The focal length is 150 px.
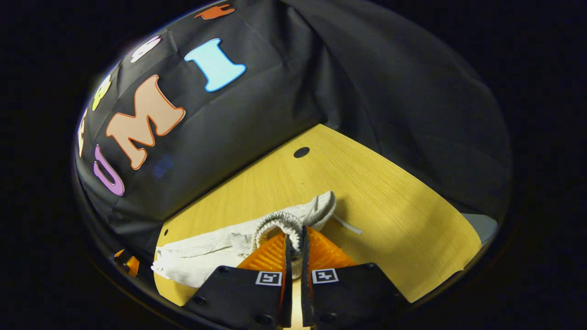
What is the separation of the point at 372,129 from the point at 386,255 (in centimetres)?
63.9

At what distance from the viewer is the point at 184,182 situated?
55.1 centimetres

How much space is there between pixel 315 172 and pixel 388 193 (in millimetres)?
184

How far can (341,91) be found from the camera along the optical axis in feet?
1.771

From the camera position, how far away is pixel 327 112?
575 mm

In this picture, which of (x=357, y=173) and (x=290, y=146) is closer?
(x=357, y=173)

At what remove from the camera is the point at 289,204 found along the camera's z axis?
30.4 centimetres

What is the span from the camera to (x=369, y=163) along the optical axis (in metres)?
0.286

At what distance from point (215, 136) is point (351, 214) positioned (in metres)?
0.525

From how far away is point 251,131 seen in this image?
517mm

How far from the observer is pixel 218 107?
1.442 feet

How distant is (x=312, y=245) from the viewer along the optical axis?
0.337ft

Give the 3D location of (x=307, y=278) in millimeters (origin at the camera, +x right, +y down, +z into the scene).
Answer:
(7, 71, 62)

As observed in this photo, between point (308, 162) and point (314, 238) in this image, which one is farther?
point (308, 162)

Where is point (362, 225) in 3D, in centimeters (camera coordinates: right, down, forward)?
(10.3, 9.6, 18.8)

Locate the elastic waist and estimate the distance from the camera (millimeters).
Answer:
(279, 220), 138 millimeters

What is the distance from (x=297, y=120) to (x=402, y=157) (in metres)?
0.505

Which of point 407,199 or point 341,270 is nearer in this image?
point 341,270
